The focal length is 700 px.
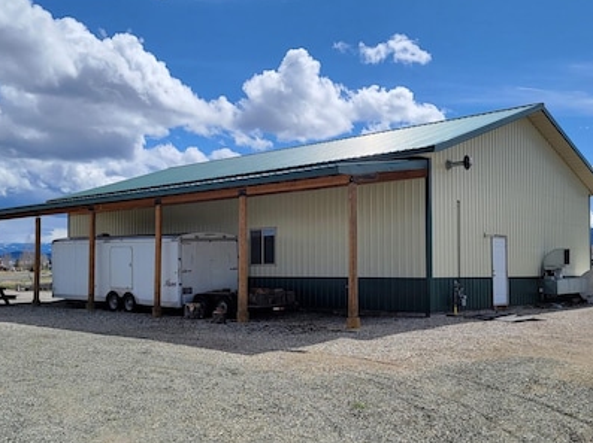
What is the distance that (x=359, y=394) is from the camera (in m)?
7.96

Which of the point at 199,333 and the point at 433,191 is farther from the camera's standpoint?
the point at 433,191

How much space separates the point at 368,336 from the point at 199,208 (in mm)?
11009

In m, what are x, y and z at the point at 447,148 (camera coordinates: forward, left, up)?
(17.30, -3.72, 1.79)

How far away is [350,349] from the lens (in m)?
11.6

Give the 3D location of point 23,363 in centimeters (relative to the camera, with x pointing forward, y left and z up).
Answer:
(1088, 430, -223)

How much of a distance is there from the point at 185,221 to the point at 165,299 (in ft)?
16.9

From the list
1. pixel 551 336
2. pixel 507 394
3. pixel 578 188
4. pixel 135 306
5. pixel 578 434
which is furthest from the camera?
pixel 578 188

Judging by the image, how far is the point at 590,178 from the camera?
24.7 metres

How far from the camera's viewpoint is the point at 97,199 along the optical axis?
22084mm

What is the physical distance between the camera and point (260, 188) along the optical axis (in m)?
16.8

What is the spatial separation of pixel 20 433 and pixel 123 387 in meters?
2.30

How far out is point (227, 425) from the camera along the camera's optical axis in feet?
21.8

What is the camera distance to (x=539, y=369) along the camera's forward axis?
934 cm

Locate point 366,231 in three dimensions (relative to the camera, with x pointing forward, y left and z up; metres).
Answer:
(18.06, -1.81, -0.28)

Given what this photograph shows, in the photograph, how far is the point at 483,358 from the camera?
10.4 meters

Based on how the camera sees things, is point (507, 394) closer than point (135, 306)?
Yes

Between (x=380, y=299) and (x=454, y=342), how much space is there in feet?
17.9

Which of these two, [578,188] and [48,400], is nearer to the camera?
[48,400]

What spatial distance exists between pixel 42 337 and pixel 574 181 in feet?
60.9

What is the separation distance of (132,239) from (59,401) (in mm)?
12708

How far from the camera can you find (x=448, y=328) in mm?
14353

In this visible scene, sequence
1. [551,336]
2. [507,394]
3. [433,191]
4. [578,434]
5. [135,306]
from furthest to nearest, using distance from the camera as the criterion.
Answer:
[135,306], [433,191], [551,336], [507,394], [578,434]
